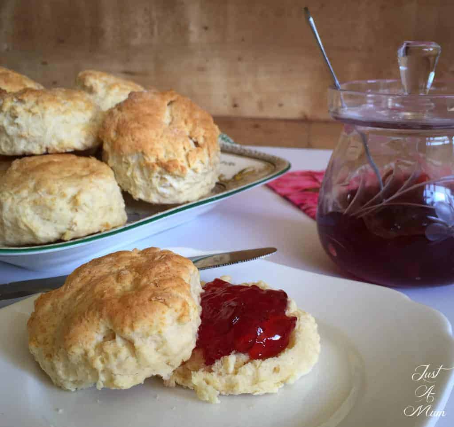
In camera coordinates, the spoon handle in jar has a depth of 0.455 m.
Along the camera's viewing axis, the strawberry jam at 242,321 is 0.374 m out.
